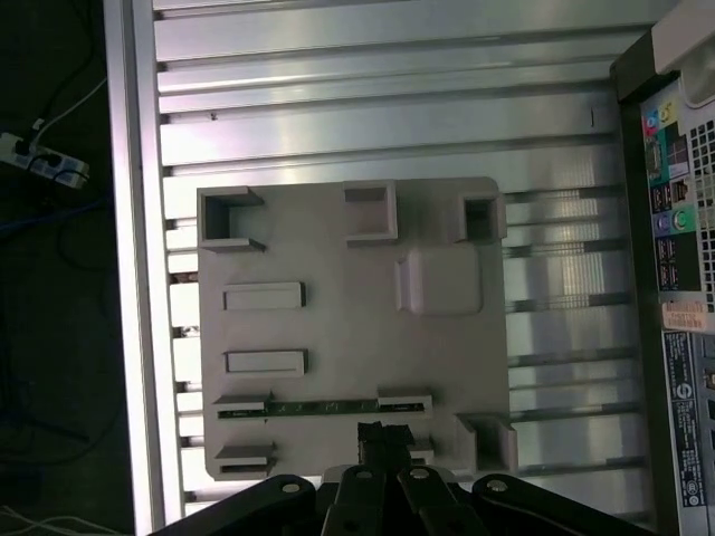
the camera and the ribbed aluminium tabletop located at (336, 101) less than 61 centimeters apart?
yes
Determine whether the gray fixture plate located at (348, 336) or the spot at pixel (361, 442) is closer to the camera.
In the comparison between the gray fixture plate located at (348, 336) and the spot at pixel (361, 442), the closer to the camera is the spot at pixel (361, 442).
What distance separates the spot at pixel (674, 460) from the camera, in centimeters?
From where the picture was taken, the spot at pixel (674, 460) is about 30.0 centimeters away.
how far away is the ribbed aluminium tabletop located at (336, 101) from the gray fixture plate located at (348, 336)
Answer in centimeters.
Between the gray fixture plate located at (348, 336) and the ribbed aluminium tabletop located at (336, 101), the distance is 17.3 centimeters.
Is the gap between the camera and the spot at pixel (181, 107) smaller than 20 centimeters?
no
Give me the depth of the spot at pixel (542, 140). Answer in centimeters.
The spot at pixel (542, 140) has a depth from the camera of 32.5 centimeters.
